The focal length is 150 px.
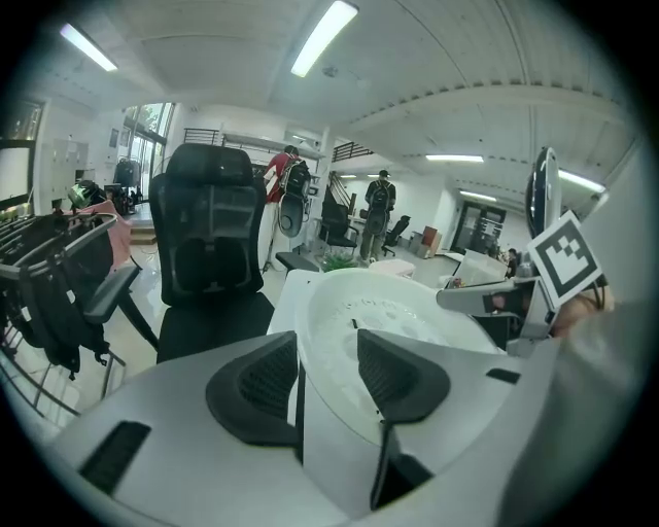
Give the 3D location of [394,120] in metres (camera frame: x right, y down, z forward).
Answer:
(1.309, -2.665, 2.278)

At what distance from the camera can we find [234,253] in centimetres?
65.5

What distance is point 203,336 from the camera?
0.429 metres

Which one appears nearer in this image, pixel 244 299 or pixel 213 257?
pixel 213 257

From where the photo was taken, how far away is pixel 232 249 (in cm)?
64.5

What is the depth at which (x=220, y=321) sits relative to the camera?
0.514 m

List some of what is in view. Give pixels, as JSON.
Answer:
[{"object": "tray", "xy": [381, 319]}]

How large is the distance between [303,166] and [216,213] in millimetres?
1253

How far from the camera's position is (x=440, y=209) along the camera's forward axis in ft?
13.774

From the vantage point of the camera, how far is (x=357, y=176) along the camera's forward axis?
566.2 cm

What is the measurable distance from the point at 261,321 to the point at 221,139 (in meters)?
3.019

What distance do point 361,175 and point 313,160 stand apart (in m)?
3.052

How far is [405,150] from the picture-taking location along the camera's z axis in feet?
11.295

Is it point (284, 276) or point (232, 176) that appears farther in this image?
point (284, 276)

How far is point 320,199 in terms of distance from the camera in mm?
3217

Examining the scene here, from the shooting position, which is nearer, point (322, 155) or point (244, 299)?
point (244, 299)

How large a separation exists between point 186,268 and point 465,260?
2.126 meters

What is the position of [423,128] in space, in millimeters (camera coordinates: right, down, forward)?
(1866, -2523, 2182)
